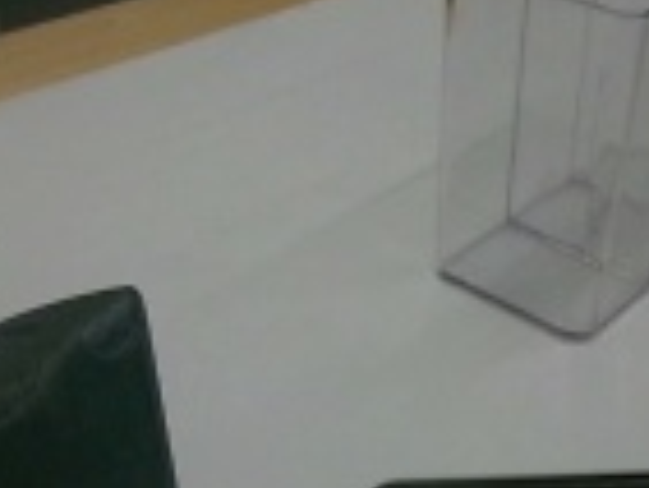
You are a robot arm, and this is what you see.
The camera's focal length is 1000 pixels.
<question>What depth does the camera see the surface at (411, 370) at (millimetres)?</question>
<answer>Relative to the camera, the surface at (411, 370) sits at a depth of 288 millimetres.</answer>
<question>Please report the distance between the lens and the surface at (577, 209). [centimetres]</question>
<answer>The z-distance from the camera to the surface at (577, 209) is 27.7 centimetres.</answer>
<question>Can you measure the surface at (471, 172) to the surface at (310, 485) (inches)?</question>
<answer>As the crow flies, the surface at (471, 172) to the surface at (310, 485) is 4.1 inches.</answer>
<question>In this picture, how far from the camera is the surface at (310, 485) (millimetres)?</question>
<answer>From where the picture was taken, the surface at (310, 485) is about 252 millimetres away.</answer>
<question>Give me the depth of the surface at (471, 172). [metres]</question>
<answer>The distance between the lens and the surface at (471, 172) is 0.297 metres.</answer>
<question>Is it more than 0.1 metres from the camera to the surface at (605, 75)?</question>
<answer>yes</answer>
